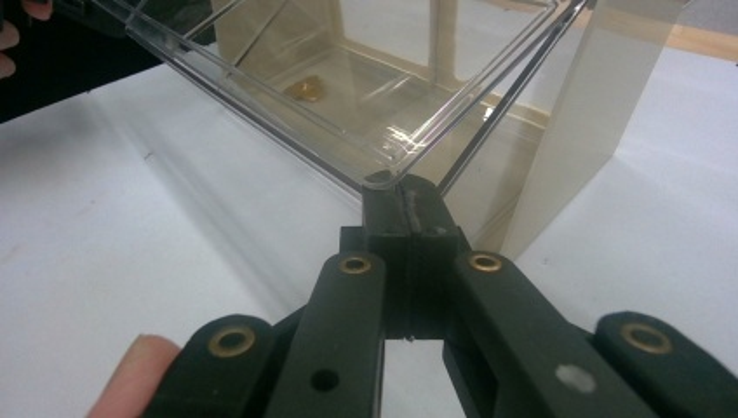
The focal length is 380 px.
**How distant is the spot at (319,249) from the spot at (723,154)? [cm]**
23.8 cm

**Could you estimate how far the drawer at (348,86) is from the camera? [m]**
0.305 m

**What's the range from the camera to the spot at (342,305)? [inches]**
2.6 in

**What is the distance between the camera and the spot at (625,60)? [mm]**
152 mm

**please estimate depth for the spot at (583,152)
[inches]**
6.9 in

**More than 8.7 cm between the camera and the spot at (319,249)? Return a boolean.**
True

